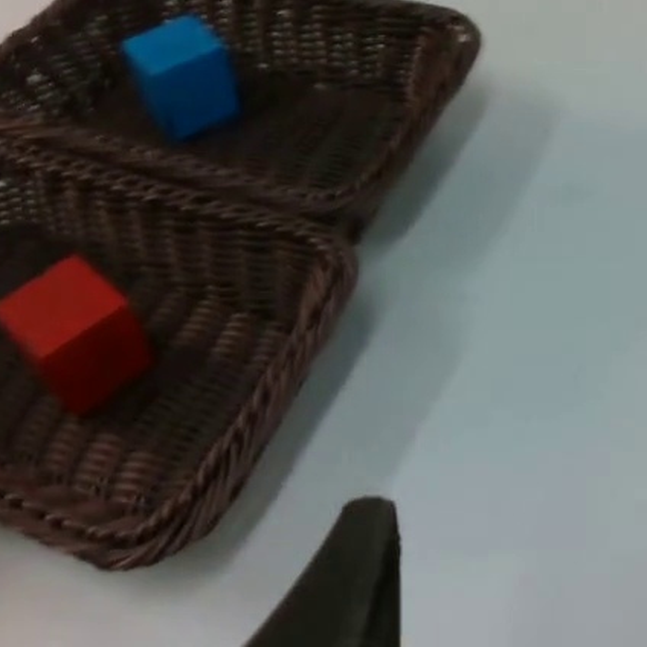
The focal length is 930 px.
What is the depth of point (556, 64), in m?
0.654
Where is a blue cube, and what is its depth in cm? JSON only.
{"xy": [180, 77], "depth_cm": 57.3}
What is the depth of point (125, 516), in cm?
42.1
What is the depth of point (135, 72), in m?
0.592
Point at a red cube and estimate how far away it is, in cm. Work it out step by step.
Location: (70, 331)
Endpoints: (36, 276), (120, 385)
Apparent size = √((120 − 36)² + (385 − 276)²) = 138 px
Real size ≈ 6.7 cm
Depth = focal length × real size / apparent size = 930 × 6.7 / 138 = 45.2 cm
